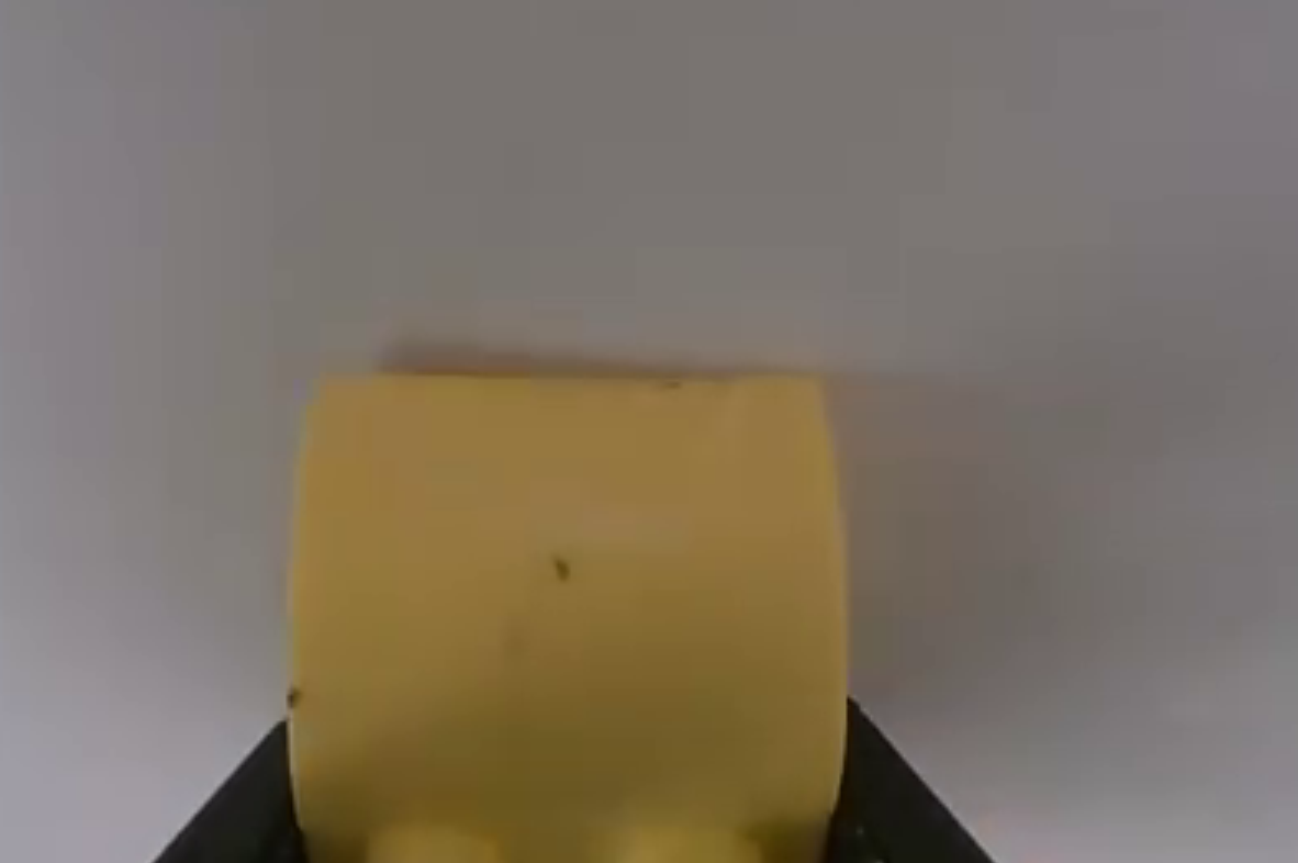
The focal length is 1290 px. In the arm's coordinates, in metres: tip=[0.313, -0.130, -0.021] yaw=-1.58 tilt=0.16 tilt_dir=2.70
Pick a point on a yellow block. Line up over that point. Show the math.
Yellow block: at (564, 614)
Spot straight below the gripper: (565, 778)
Error right in the image ≈ 0.001 m
Error up in the image ≈ 0.028 m
Image right, in the arm's axes = (cos(yaw), sin(yaw)) = (cos(-1.58), sin(-1.58)) = (-0.009, -1.000)
Image up, in the arm's axes = (-sin(yaw), cos(yaw)) = (1.000, -0.009)
Move = error right × image right + error up × image up = 0.001 × (-0.009, -1.000) + 0.028 × (1.000, -0.009) = (0.028, -0.001) m
Goal = tip + move = (0.313, -0.130) + (0.028, -0.001) = (0.341, -0.131) m
Distance to move = √(0.028² + (-0.001)²) = 0.028 m
Lined up before moving (within 0.02 m)? 0.028 ≥ 0.02, so no
